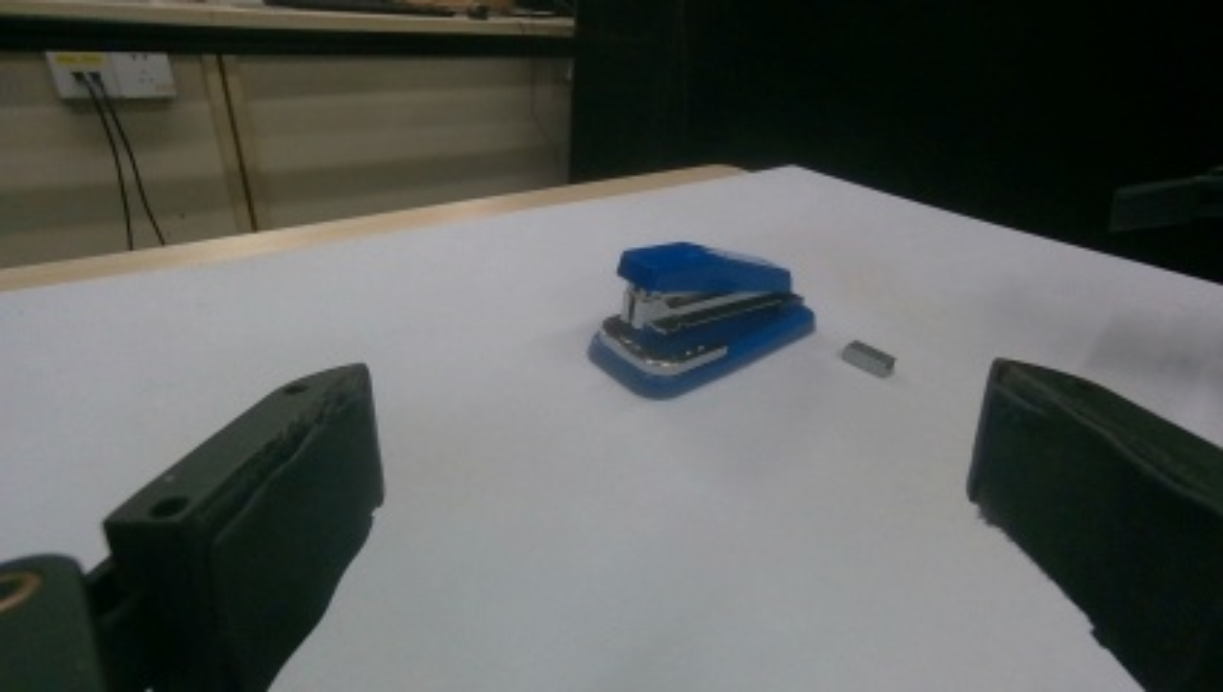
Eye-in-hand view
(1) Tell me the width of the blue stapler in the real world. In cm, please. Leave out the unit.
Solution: 7.0
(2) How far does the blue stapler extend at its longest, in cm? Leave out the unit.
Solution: 10.9
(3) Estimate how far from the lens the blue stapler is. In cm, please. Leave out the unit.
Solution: 31.8
